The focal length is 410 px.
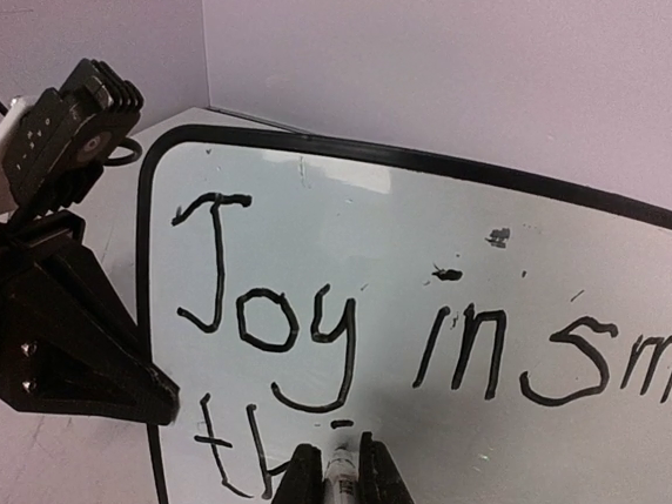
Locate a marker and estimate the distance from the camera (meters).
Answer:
(341, 496), 0.069 meters

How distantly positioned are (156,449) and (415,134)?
0.507 metres

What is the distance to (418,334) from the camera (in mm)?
114

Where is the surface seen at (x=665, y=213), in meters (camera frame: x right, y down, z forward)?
(0.096, -0.012, 0.091)

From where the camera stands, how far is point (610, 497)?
0.362 feet

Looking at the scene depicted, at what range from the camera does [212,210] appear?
121 mm

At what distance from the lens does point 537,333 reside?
107 millimetres

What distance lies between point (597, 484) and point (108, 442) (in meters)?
0.289

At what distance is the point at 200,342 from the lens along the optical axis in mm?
131

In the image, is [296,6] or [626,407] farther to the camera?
[296,6]

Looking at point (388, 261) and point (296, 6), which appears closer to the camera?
point (388, 261)

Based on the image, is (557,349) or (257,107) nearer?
(557,349)

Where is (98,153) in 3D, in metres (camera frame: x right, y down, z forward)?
(-0.085, -0.035, 0.124)

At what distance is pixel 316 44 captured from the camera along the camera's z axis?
552 mm

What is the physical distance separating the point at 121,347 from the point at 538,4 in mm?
500

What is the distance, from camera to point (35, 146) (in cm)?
10.0

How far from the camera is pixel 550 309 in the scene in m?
0.104

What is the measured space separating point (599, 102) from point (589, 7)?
113mm
